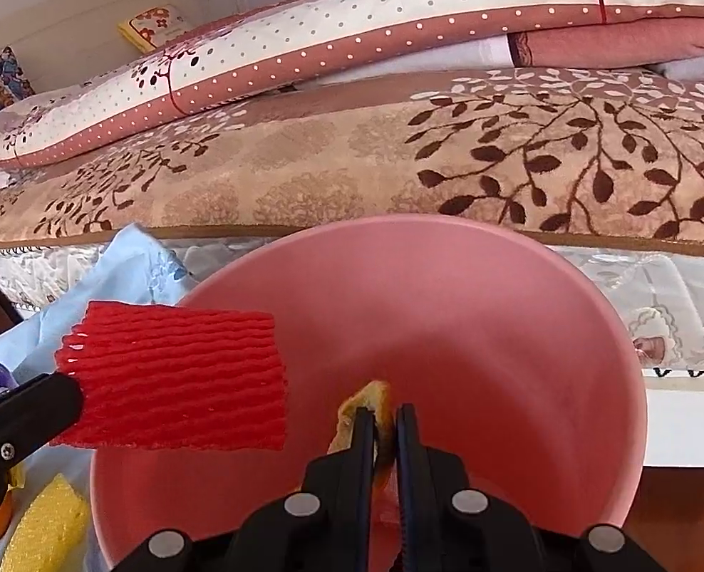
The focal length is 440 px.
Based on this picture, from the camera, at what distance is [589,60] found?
41.2 centimetres

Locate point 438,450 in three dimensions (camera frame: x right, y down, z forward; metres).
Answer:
(0.020, 0.038, 0.096)

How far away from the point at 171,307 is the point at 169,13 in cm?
215.6

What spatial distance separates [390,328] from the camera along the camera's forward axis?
270mm

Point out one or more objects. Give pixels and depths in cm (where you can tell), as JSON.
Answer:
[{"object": "yellow peel", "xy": [378, 396], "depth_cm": 11.5}, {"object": "yellow foam net", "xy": [39, 546]}, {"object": "pink basin", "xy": [545, 310], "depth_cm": 19.0}, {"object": "red foam net", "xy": [174, 381]}]

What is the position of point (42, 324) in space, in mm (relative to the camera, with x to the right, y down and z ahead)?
(-260, 28, 300)

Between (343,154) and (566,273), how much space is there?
0.847 feet

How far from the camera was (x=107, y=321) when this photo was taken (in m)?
0.156

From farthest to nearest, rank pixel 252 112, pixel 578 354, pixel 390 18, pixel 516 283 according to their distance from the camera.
pixel 252 112
pixel 390 18
pixel 516 283
pixel 578 354

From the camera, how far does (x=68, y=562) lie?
13.7 cm

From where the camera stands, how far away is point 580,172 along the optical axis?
0.281 meters

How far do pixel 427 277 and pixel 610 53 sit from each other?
0.399 m

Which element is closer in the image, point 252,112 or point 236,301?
point 236,301

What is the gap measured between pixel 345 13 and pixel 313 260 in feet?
1.272

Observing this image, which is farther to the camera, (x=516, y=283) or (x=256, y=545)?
(x=516, y=283)

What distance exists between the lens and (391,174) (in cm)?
34.3

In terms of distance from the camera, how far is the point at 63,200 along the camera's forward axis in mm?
580

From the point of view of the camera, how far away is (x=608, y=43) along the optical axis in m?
0.384
